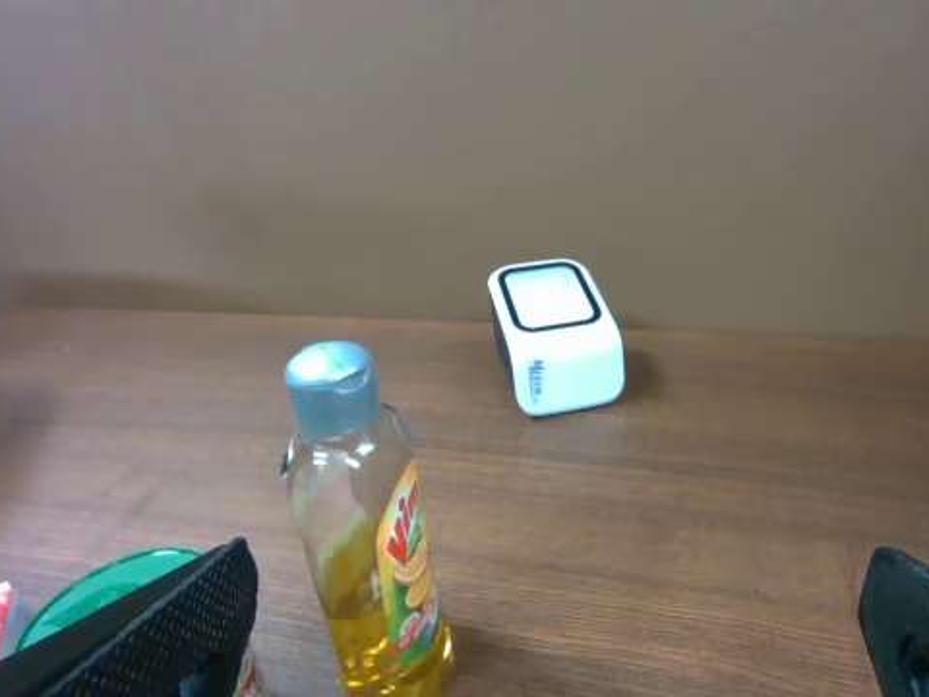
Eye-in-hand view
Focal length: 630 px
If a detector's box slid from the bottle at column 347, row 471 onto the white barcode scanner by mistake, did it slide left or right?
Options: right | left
right
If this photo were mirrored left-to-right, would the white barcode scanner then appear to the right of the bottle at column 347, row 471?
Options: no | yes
no
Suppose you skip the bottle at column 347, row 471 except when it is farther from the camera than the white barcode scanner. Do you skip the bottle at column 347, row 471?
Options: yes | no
yes
